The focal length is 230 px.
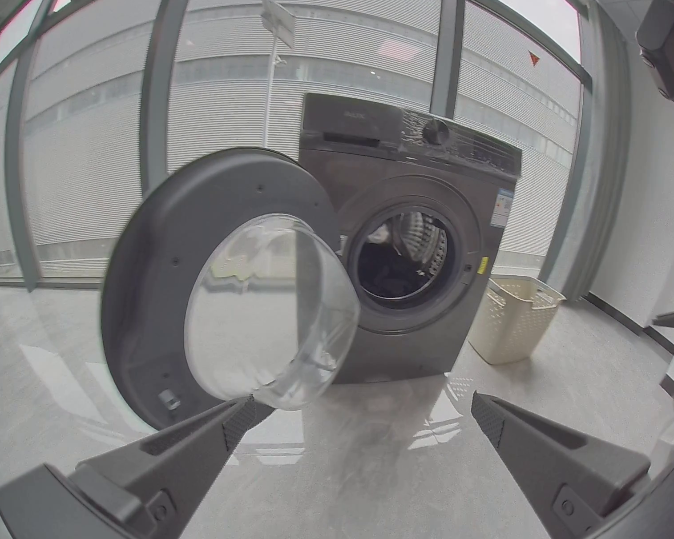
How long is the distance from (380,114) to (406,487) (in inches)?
35.20

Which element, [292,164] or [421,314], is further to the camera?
[421,314]

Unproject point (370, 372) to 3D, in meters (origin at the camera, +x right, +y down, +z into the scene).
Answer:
(0.112, 0.352, 0.735)

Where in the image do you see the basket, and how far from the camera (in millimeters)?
[515, 321], 739 millimeters

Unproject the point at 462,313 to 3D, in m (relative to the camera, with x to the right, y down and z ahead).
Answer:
(0.404, 0.140, 0.670)

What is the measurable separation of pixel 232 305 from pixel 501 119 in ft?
5.530

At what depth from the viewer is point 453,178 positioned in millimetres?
495

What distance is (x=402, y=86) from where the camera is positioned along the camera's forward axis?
3.354 feet

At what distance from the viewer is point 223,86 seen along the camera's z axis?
0.925m

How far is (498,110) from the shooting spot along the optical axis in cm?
103.6

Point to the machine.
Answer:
[413, 235]

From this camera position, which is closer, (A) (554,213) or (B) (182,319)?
(B) (182,319)

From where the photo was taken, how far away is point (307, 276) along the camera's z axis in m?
0.357

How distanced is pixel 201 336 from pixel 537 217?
2.169m

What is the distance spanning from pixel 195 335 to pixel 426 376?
82.4 cm

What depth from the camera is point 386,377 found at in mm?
756

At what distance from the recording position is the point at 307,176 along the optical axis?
1.102 ft

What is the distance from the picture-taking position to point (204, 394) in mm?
245

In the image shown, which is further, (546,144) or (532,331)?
(546,144)
